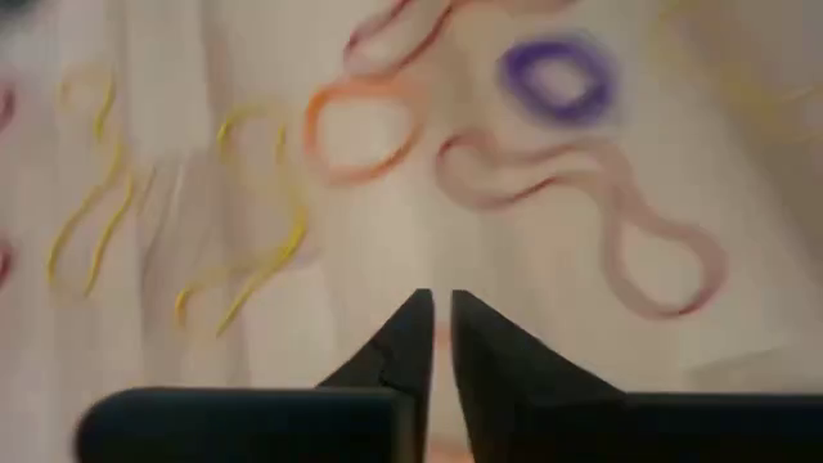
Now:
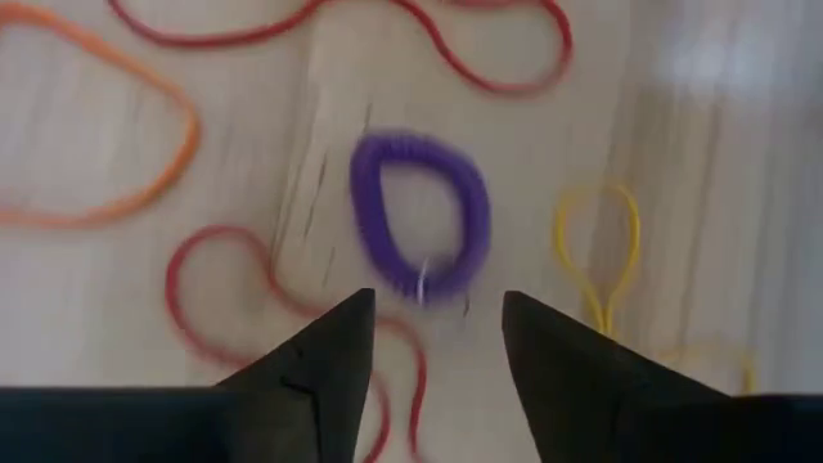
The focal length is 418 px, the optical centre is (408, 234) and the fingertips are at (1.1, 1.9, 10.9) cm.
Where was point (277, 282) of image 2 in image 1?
[497, 152]
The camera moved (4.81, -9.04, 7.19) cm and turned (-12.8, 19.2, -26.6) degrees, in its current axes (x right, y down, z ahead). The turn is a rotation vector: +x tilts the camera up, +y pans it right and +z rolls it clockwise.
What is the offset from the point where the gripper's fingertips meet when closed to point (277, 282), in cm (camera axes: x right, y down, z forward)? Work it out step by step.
In image 1: (497, 152)
Lens distortion: small
Corrected for the turn = (497, 152) rotated by (12.8, -19.2, 26.6) degrees = (411, 75)
Disparity in y = 75 − 282 = -207 px
Pixels from centre = 75 − 234 = -159 px
Depth = (focal length × move down − pixels from centre × move ahead) ÷ disparity = (418 × (-9.04) − (-159) × 7.19) ÷ (-207) = (-3778.72 − (-1143.21)) ÷ (-207) = -2635.51 ÷ (-207) = 12.7 cm
Right of the camera = (x − centre x) × depth ÷ focal length = (277 − 408) × 12.7 ÷ 418 = -4.0 cm
Down from the camera = (y − centre y) × depth ÷ focal length = (282 − 234) × 12.7 ÷ 418 = 1.5 cm
From the fingertips = (right, down, depth) − fingertips = (-4.0, 1.5, 12.7) − (1.1, 1.9, 10.9) = (-5.1, -0.4, 1.8) cm
Between the fingers? no
